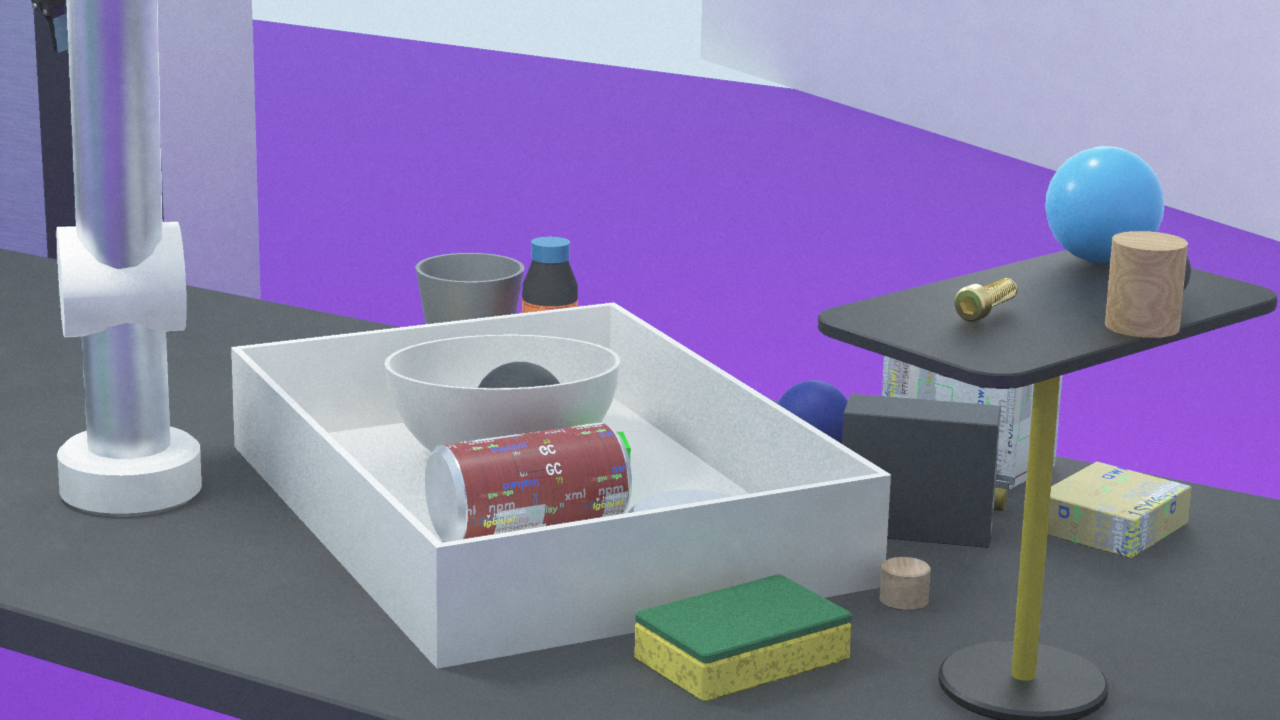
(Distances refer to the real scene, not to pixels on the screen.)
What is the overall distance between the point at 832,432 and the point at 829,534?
0.226 meters

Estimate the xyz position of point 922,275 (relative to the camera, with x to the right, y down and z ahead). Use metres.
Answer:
(0.575, -0.172, 4.795)

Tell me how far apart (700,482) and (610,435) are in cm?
12.3

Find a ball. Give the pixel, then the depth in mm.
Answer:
[1102,201], 1317 mm

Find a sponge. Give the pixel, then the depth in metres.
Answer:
(742, 636), 1.333 metres

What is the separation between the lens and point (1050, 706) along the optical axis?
1.306m

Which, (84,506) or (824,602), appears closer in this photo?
(824,602)

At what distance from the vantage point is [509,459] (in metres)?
1.502

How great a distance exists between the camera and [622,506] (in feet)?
5.042

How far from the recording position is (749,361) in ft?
13.876

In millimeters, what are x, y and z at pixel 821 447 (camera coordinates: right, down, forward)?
(117, 56, 1521)

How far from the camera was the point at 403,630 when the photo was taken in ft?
4.591

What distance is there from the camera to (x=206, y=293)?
205.9 cm

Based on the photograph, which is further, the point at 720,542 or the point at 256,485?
the point at 256,485

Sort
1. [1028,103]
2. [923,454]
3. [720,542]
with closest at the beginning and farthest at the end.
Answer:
1. [720,542]
2. [923,454]
3. [1028,103]

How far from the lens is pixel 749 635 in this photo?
1334 millimetres

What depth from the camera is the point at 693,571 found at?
1.412 m

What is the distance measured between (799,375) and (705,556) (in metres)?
2.759

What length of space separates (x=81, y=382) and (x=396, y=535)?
0.527 metres
